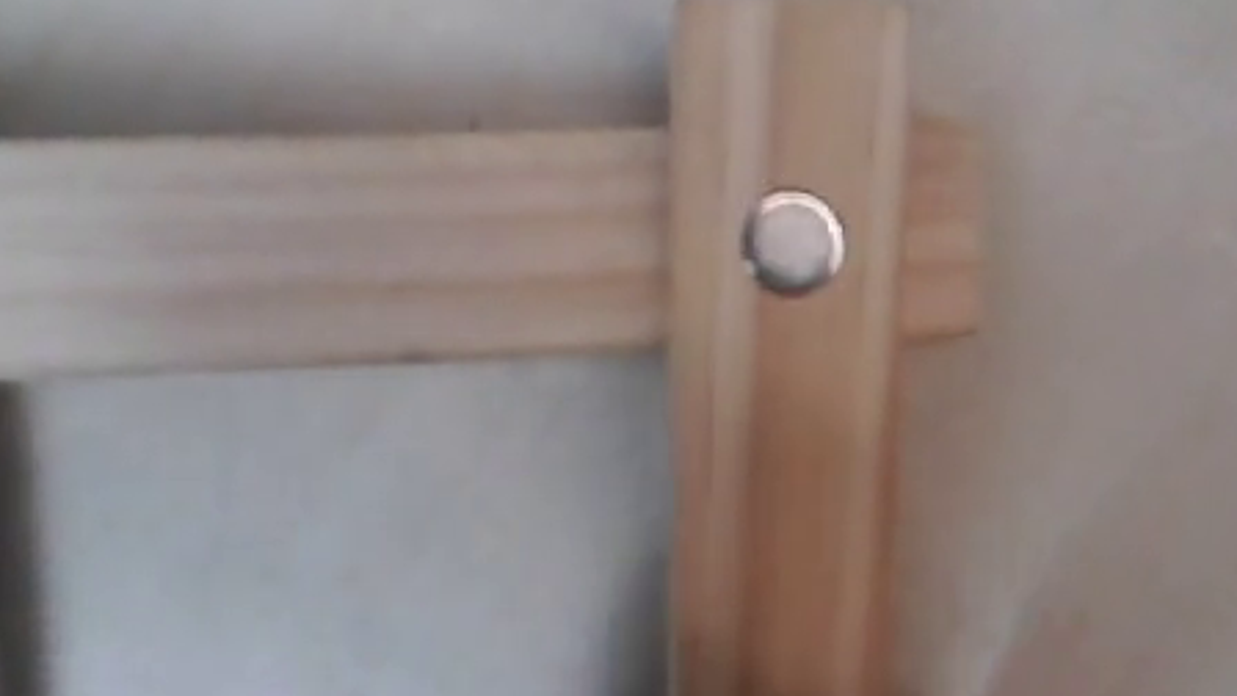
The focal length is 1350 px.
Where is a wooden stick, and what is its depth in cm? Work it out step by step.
Pixel: (56, 258)
Edges: (282, 140), (286, 366)
Size in pixels = sqrt((286 - 282)^2 + (366 - 140)^2) = 226 px
Physical size: about 1.6 cm
Depth = focal length * physical size / size in pixels = 1350 * 1.6 / 226 = 9.6 cm
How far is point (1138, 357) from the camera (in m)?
0.123
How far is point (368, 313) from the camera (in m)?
0.099
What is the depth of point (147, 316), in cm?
9.8
